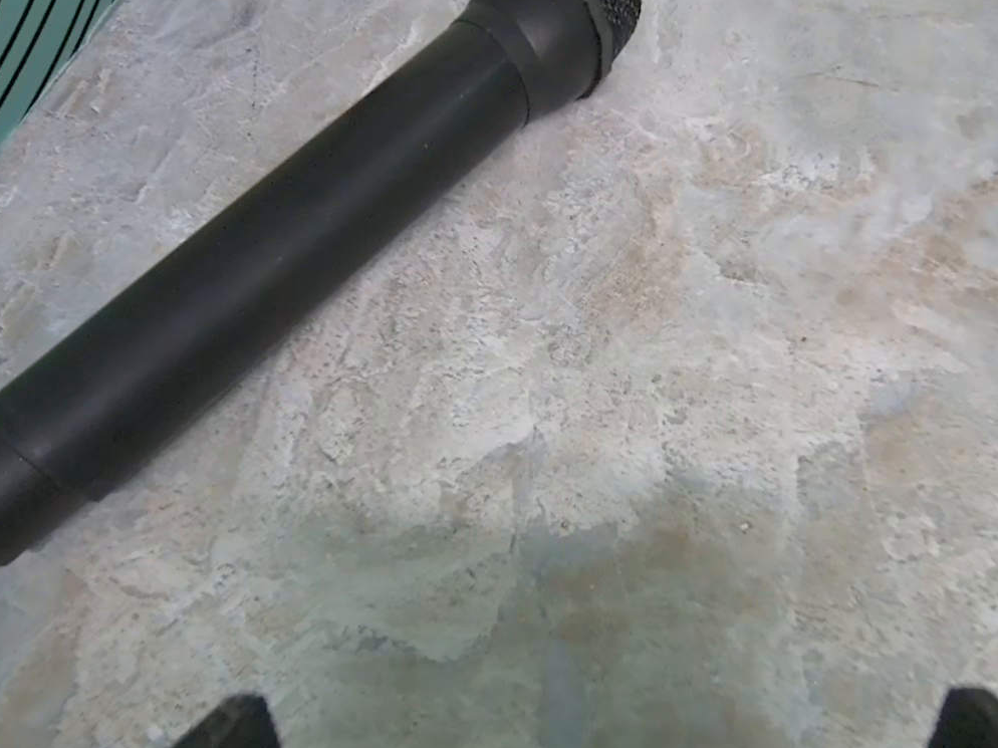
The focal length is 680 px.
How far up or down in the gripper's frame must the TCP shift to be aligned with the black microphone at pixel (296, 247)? 0.027 meters up
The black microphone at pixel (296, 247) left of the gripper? yep
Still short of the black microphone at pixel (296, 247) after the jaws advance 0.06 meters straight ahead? yep
